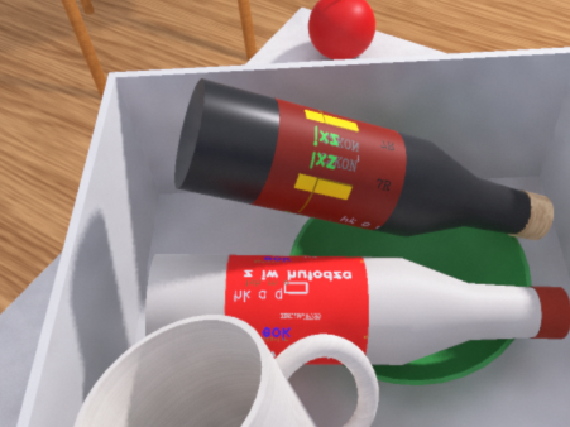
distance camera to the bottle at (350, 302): 0.35 metres
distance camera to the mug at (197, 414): 0.34 metres
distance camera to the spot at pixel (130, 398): 0.31 metres
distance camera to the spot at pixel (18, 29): 1.88 metres
